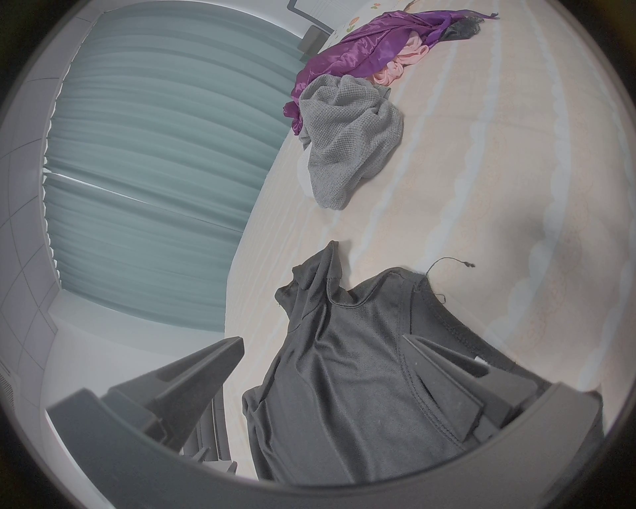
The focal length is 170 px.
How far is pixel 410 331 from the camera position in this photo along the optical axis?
0.396ft

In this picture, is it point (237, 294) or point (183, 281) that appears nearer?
point (237, 294)

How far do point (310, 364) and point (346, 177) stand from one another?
241 mm

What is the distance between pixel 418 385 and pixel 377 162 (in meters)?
0.23

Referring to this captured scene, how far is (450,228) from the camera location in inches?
4.54

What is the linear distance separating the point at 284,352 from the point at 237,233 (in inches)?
56.24

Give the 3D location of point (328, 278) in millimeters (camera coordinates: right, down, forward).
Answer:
(12, 26, 188)

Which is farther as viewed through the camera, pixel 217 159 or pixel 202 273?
pixel 202 273

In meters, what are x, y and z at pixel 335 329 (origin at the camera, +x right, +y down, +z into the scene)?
(0.021, 0.088, 0.191)

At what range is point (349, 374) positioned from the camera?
6.08 inches

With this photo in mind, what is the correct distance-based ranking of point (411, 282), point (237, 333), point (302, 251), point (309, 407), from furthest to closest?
point (237, 333)
point (302, 251)
point (309, 407)
point (411, 282)

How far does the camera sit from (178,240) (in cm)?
128.8

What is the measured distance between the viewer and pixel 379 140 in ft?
0.53

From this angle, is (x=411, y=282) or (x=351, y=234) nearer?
(x=411, y=282)

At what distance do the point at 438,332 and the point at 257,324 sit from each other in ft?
1.39

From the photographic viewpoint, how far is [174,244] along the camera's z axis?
4.235 ft

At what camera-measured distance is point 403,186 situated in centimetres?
16.2

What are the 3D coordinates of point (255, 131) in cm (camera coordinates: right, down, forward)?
(-46.3, -91.8, 106.3)

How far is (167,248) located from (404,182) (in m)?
1.87

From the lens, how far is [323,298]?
0.671 feet

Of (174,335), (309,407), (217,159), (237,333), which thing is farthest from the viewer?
(174,335)

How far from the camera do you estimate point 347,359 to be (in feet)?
0.53

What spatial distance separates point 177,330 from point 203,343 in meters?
0.40
